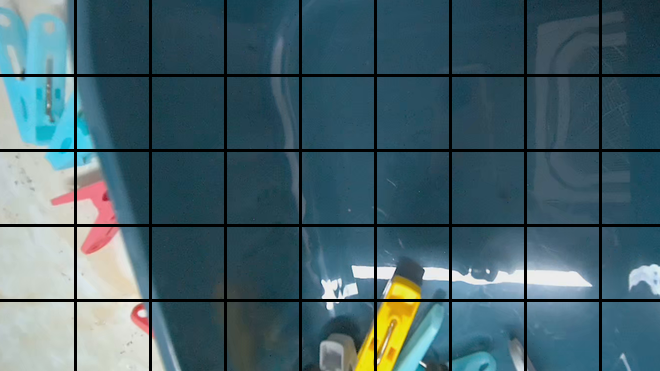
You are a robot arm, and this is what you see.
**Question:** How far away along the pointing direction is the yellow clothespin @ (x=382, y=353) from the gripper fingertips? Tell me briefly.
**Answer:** Approx. 1.0 inches.

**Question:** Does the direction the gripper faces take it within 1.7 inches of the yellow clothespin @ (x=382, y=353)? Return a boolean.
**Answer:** true

